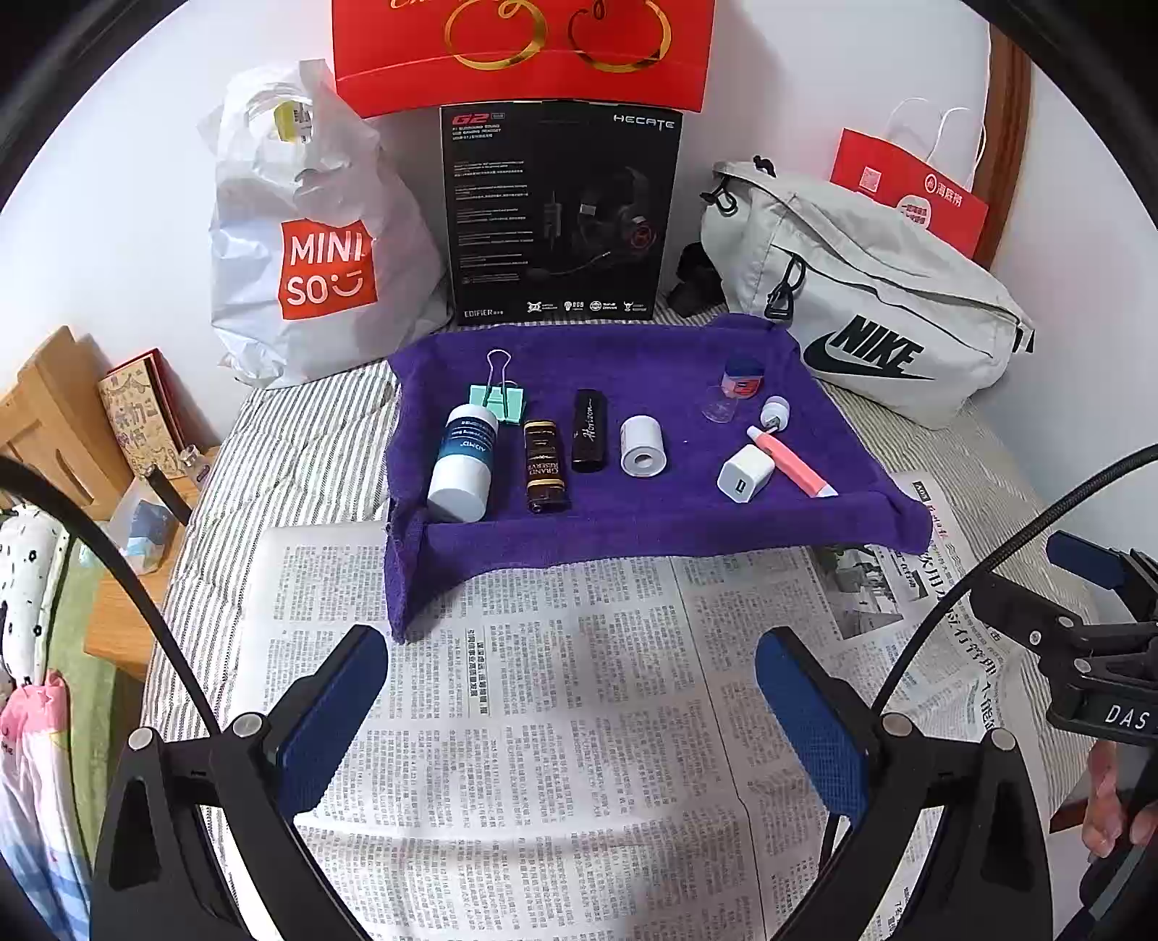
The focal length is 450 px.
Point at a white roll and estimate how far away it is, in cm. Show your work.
Position in the image: (642, 446)
Endpoints: (643, 415), (643, 478)
Size in the image = 478 − 415 = 63 px
Real size ≈ 4.2 cm
Depth = focal length × real size / size in the image = 450 × 4.2 / 63 = 30.0 cm
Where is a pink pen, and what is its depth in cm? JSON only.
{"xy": [793, 462], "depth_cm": 30.0}
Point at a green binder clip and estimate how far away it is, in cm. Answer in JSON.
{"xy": [499, 399], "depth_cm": 32.3}
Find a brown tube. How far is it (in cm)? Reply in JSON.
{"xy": [544, 467], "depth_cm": 28.8}
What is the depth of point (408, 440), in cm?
27.3
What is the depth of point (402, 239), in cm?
30.1
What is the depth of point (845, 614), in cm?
23.9
